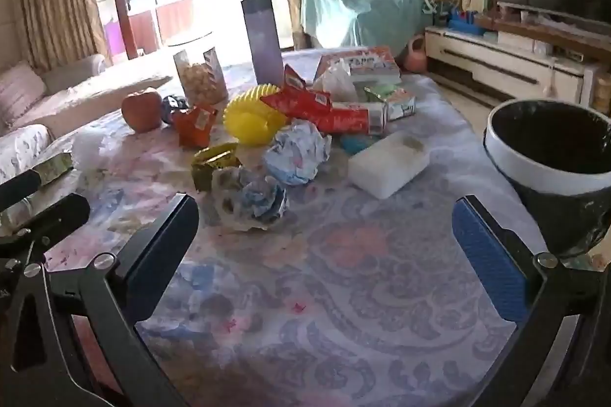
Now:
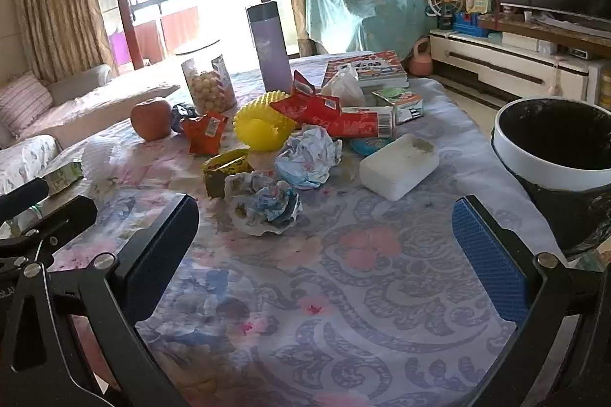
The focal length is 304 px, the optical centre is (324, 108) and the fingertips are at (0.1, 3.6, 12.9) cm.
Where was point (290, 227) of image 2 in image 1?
[277, 223]
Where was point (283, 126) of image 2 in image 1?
[272, 120]
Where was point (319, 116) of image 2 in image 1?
[309, 111]
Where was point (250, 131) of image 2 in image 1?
[239, 125]
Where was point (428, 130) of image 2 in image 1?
[420, 128]
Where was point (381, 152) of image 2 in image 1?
[371, 149]
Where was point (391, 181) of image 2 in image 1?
[381, 179]
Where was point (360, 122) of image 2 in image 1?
[351, 118]
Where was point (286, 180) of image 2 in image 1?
[273, 175]
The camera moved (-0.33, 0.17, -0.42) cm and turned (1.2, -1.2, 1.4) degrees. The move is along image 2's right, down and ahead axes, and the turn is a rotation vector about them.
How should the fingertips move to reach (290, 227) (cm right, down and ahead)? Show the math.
In image 1: (277, 223)
Lens distortion: small
Corrected for the turn = (277, 223) rotated by (-1.2, 1.2, -1.4) degrees = (286, 231)
Parallax in x = 286 - 290 = -4 px, too small to triangulate
Depth ≈ 25.5 cm
Right of the camera ≈ -3.0 cm
Down from the camera ≈ 10.5 cm
From the fingertips = (right, down, depth) - fingertips = (-3.0, 10.5, 25.5) - (0.1, 3.6, 12.9) = (-3.1, 6.9, 12.6) cm
Between the fingers? no
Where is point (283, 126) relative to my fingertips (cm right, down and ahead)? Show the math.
In image 1: (272, 120)
Lens distortion: small
Corrected for the turn = (272, 120) rotated by (-1.2, 1.2, -1.4) degrees = (279, 128)
Parallax in x = 279 - 283 = -4 px, too small to triangulate
Depth ≈ 37.3 cm
Right of the camera = (x - centre x) × depth / focal length = (283 - 324) × 37.3 / 304 = -5.0 cm
Down from the camera = (y - centre y) × depth / focal length = (126 - 108) × 37.3 / 304 = 2.2 cm
From the fingertips = (right, down, depth) - fingertips = (-5.0, 2.2, 37.3) - (0.1, 3.6, 12.9) = (-5.1, -1.4, 24.4) cm
Between the fingers? no
